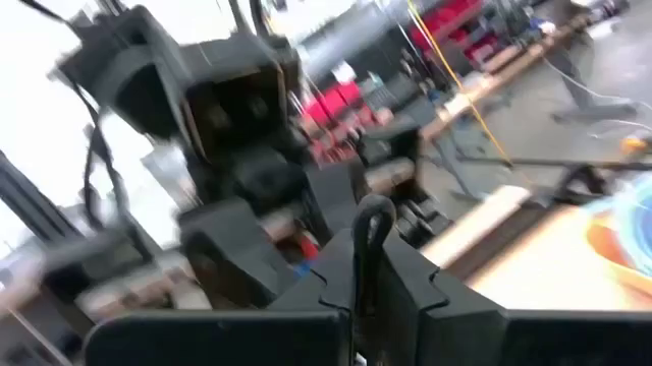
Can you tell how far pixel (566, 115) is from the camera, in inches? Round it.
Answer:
115 in
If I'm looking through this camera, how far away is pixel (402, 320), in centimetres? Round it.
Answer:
7 cm
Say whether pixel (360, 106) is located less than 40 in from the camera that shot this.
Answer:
no
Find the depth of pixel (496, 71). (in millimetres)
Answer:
2382 mm
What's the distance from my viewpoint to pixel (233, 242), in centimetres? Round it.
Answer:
13 cm
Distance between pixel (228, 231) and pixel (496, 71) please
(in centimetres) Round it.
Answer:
272 cm
